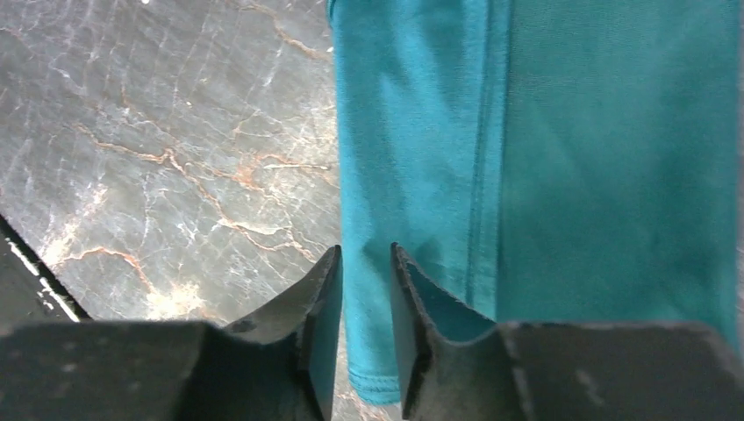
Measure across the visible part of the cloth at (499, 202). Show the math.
True size ≈ 16.0 cm
Endpoints: (341, 202), (734, 202)
Size in the image = 734 − 341 = 393 px
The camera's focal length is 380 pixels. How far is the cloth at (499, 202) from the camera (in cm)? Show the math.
Distance from the camera = focal length × true size ÷ size in the image = 380 × 16.0 ÷ 393 = 15.5 cm
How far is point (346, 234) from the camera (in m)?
0.179
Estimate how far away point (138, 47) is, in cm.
20.1
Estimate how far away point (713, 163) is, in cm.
14.9
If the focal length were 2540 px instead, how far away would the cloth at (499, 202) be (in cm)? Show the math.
Distance from the camera = focal length × true size ÷ size in the image = 2540 × 16.0 ÷ 393 = 103.4 cm
